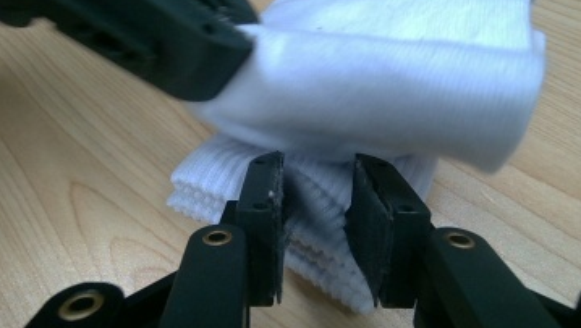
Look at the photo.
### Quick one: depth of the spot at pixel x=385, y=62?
Depth: 0.077 metres.

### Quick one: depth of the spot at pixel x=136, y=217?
Depth: 0.121 metres.

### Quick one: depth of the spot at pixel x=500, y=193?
Depth: 0.117 metres.

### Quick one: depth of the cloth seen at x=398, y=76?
Depth: 0.077 metres.

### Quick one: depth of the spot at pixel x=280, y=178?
Depth: 0.088 metres.

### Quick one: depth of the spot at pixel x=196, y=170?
Depth: 0.101 metres.

